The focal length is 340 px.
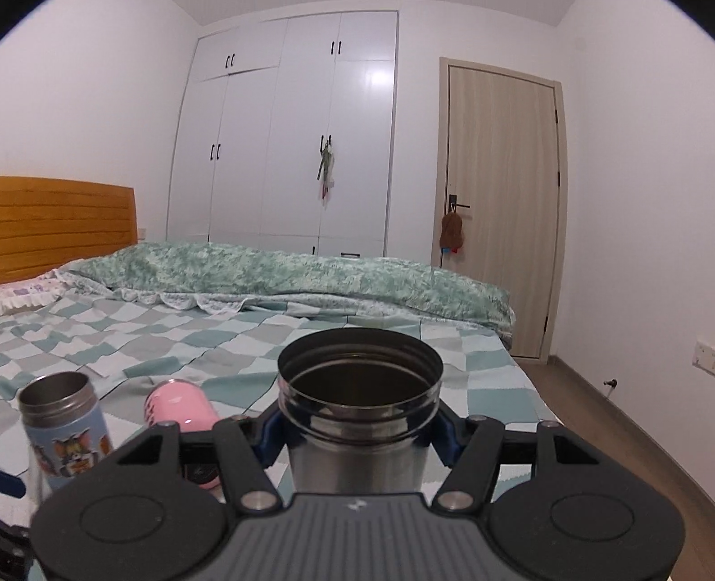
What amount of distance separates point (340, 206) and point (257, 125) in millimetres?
878

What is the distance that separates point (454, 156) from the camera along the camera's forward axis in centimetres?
196.5

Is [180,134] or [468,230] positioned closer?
[468,230]

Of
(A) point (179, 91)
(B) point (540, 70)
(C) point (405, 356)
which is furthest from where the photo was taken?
(A) point (179, 91)

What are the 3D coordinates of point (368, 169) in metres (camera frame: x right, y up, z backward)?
(0.066, 0.776, -2.051)

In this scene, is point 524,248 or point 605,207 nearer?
point 605,207

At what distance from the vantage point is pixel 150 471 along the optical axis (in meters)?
0.05

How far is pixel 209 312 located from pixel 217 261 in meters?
0.34

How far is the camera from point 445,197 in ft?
6.58

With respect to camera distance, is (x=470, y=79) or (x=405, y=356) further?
(x=470, y=79)

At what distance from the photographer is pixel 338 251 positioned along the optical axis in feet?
7.03

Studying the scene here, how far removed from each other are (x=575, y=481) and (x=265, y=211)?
2299 mm

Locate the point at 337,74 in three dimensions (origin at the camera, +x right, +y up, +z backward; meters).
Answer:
(-0.144, 1.515, -1.985)

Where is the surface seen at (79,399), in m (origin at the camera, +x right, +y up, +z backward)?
(-0.211, -0.075, -0.176)

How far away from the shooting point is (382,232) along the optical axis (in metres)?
2.09

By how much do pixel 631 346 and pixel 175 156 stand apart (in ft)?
10.48

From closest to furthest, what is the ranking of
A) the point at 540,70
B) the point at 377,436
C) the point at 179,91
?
1. the point at 377,436
2. the point at 540,70
3. the point at 179,91

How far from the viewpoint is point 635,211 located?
3.848 ft

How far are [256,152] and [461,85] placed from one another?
4.830 ft

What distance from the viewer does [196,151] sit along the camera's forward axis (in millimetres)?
2194

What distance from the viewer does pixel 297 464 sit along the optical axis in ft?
0.34

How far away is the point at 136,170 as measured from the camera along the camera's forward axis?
1859 millimetres

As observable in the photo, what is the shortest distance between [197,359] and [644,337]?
5.429 ft
